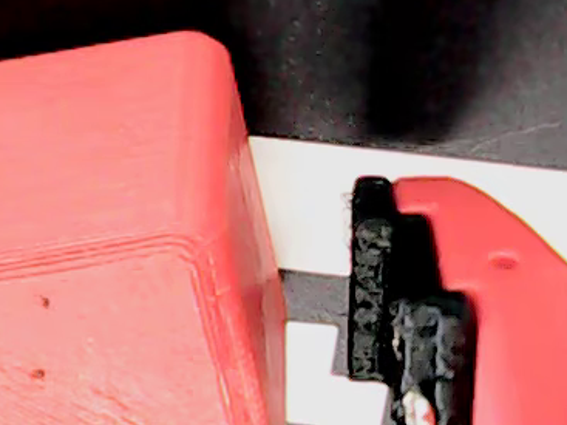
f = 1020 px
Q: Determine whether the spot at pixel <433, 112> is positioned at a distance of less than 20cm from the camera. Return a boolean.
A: true
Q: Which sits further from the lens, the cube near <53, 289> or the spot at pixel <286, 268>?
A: the spot at pixel <286, 268>
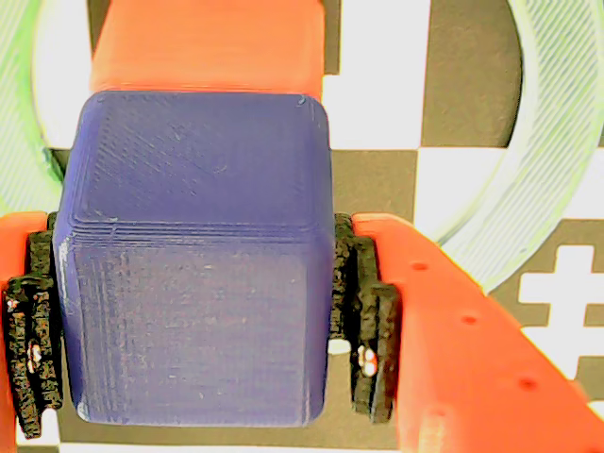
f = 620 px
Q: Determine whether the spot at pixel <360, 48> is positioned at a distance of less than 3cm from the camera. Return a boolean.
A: false
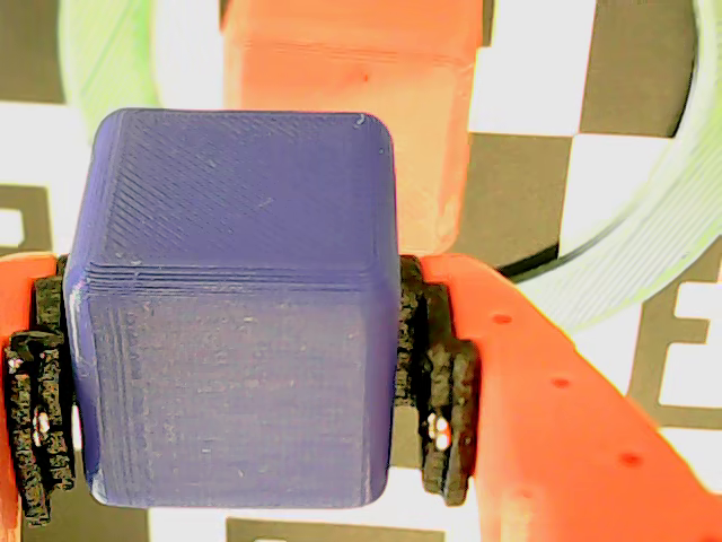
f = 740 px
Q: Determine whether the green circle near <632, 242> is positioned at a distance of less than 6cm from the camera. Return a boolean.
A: false
